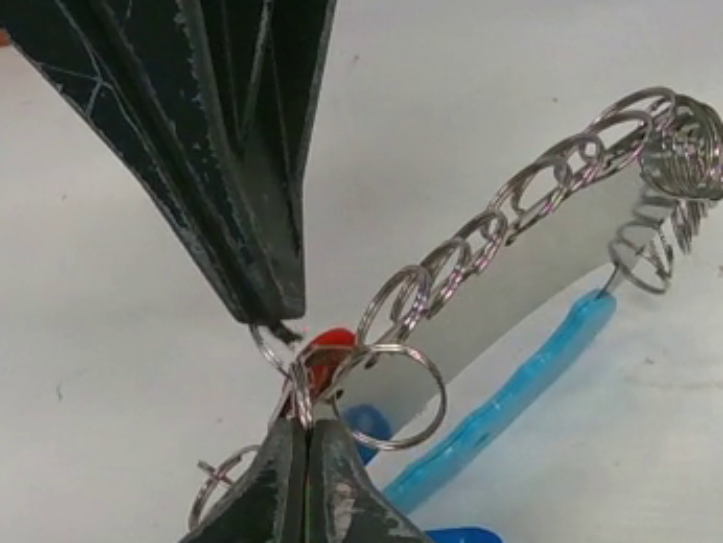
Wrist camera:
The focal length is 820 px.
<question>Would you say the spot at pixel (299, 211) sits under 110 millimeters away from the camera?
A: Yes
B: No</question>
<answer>B: No</answer>
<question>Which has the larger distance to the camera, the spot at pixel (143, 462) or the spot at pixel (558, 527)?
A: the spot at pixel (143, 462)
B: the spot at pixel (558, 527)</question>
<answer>A: the spot at pixel (143, 462)</answer>
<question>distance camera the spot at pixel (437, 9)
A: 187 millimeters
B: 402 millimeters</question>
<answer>B: 402 millimeters</answer>
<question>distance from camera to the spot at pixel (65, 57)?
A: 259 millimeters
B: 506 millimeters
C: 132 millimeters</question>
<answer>C: 132 millimeters</answer>
